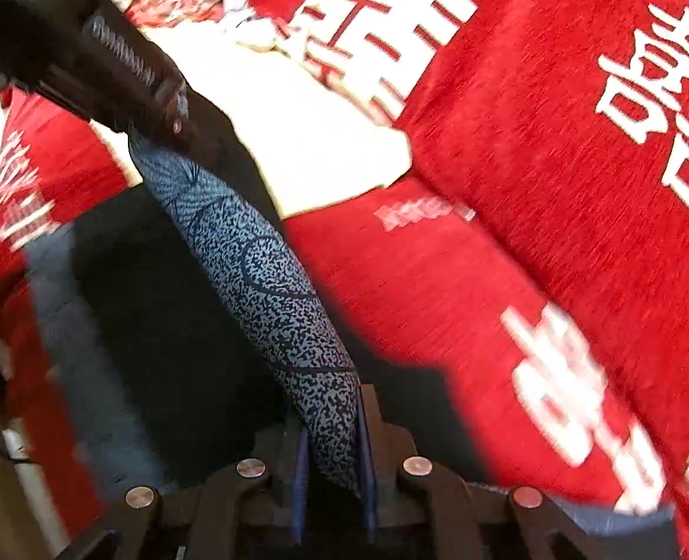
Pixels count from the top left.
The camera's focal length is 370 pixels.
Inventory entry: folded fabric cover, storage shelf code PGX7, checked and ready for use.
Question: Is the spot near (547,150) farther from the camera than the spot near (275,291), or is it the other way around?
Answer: spot near (547,150)

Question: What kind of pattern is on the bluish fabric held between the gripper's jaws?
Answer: Dark speckles with curved lines

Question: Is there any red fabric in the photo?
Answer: Yes, there is red fabric in the photo.

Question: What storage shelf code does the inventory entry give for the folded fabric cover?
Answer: The storage shelf code is PGX7.

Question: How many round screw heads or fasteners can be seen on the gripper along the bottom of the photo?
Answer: Four round fasteners

